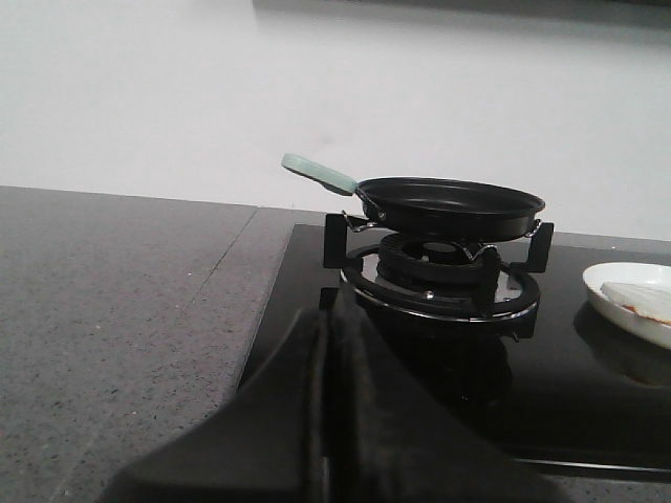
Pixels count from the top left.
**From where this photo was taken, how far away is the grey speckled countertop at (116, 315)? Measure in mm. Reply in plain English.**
The camera is separated from the grey speckled countertop at (116, 315) by 379 mm.

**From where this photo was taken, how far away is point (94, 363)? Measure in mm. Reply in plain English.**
The camera is separated from point (94, 363) by 316 mm.

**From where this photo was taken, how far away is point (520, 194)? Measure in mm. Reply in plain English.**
The camera is separated from point (520, 194) by 485 mm.

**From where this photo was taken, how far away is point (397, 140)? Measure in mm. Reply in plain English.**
The camera is separated from point (397, 140) by 720 mm.

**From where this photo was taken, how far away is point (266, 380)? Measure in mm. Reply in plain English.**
The camera is separated from point (266, 380) by 86 mm.

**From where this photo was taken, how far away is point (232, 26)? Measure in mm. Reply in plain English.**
The camera is separated from point (232, 26) by 676 mm.

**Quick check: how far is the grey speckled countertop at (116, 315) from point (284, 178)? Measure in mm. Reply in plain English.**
Taking depth into account, the grey speckled countertop at (116, 315) and point (284, 178) are 392 mm apart.

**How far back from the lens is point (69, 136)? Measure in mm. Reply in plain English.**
The estimated depth of point (69, 136) from the camera is 721 mm.

